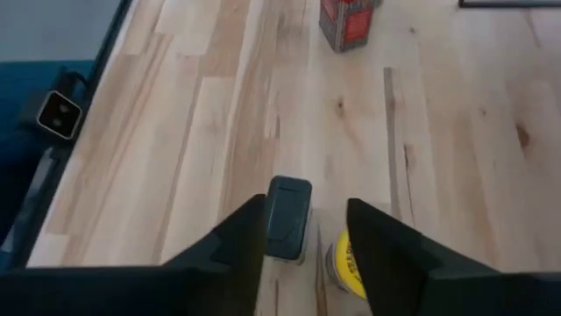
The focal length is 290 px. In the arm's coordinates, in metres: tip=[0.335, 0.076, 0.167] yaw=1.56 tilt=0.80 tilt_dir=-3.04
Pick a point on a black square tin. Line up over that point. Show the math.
Black square tin: pixel (287, 218)
Where the gripper would land: (314, 257)
Offset right in the image ≈ -0.016 m
Offset up in the image ≈ 0.018 m
Image right, in the arm's axes = (cos(yaw), sin(yaw)) = (cos(1.56), sin(1.56)) = (0.011, 1.000)
Image up, in the arm's axes = (-sin(yaw), cos(yaw)) = (-1.000, 0.011)
Move = offset right × image right + offset up × image up = -0.016 × (0.011, 1.000) + 0.018 × (-1.000, 0.011) = (-0.018, -0.016) m
Target = tip + move = (0.335, 0.076) + (-0.018, -0.016) = (0.317, 0.060) m
Distance to move = √((-0.018)² + (-0.016)²) = 0.024 m
Lined up to begin with (within 0.02 m)? 0.024 ≥ 0.02, so no
